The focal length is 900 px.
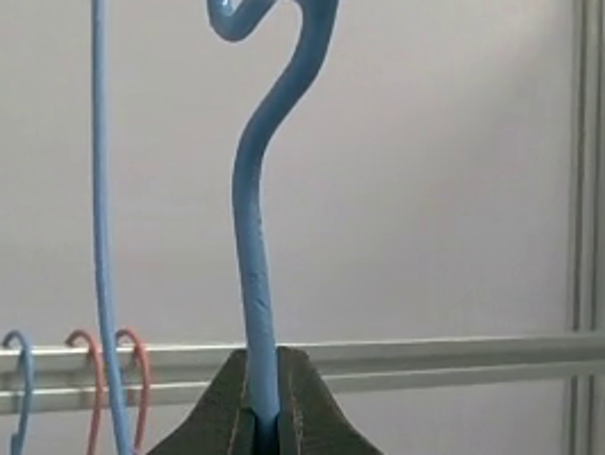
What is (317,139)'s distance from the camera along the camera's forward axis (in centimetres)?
89.4

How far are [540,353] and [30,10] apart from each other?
489mm

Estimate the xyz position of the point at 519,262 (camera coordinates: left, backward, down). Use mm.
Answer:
(-255, -1055, 42)

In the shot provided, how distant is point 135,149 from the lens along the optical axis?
79.3 cm

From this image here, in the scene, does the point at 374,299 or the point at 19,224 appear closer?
the point at 19,224

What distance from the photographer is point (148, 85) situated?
80.3 cm

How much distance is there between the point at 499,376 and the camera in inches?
23.16

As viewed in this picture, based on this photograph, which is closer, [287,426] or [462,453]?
[287,426]

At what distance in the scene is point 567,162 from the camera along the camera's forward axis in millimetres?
1099

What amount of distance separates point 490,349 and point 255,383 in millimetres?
489

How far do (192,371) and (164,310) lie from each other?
0.348m

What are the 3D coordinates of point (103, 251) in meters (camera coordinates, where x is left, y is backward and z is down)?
(0.169, -0.754, 0.021)

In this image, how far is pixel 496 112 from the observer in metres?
1.033

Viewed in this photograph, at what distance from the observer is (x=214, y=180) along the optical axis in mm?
839

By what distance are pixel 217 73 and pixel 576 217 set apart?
506 mm

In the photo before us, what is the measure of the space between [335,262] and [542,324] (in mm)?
317

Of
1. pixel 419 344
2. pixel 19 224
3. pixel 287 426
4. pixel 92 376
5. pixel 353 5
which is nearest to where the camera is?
pixel 287 426

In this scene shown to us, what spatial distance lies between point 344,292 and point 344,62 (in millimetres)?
232

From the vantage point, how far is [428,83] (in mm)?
975

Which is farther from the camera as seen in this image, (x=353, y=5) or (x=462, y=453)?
(x=462, y=453)

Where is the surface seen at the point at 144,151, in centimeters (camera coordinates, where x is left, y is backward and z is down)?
(14.1, -79.8, -6.7)

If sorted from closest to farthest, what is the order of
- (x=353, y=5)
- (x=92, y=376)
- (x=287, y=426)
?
(x=287, y=426) → (x=92, y=376) → (x=353, y=5)

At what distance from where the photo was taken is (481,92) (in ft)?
3.345
